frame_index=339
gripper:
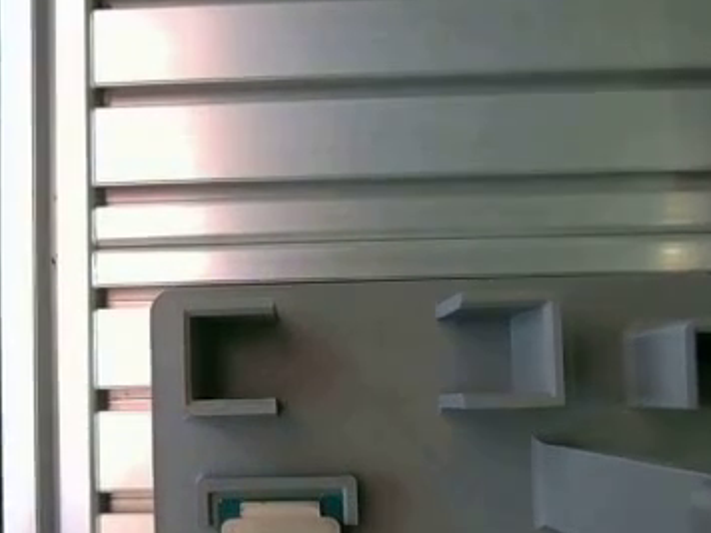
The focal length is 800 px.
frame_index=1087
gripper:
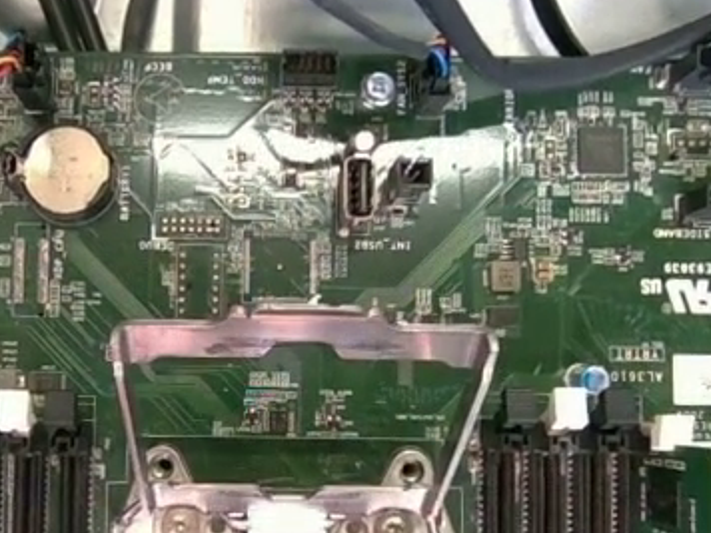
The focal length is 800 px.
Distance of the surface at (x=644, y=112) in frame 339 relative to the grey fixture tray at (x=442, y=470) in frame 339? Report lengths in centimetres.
My estimate is 15.7 centimetres.
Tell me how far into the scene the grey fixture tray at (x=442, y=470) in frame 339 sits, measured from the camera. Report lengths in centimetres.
Roughly 29.5 centimetres from the viewpoint.
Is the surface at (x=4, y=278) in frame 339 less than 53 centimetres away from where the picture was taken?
Yep.
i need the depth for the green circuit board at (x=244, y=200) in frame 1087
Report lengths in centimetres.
It's about 18.4 centimetres away.
